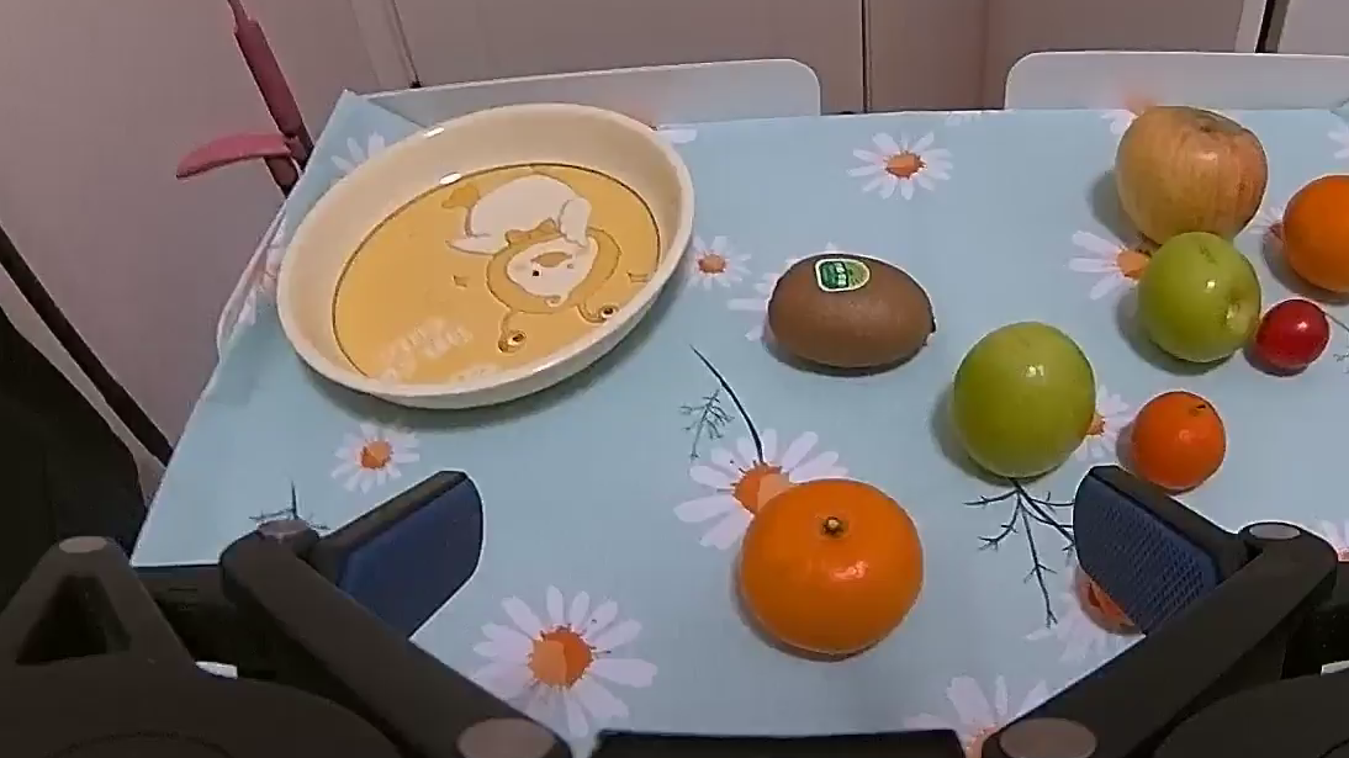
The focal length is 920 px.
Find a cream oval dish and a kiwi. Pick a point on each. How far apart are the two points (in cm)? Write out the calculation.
Cream oval dish: pixel (491, 253), depth ≈ 43.3 cm
Kiwi: pixel (853, 313), depth ≈ 35.4 cm
Difference across the image ≈ 17.1 cm
Depth difference = 43.3 − 35.4 = 7.9 cm
Total distance = √(difference across the image² + depth difference²) = √(17.1² + 7.9²) = 18.8 cm
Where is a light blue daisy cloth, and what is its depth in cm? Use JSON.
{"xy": [620, 486], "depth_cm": 33.8}
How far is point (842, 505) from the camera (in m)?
0.28
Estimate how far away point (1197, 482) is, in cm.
31.0
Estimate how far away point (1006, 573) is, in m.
0.30
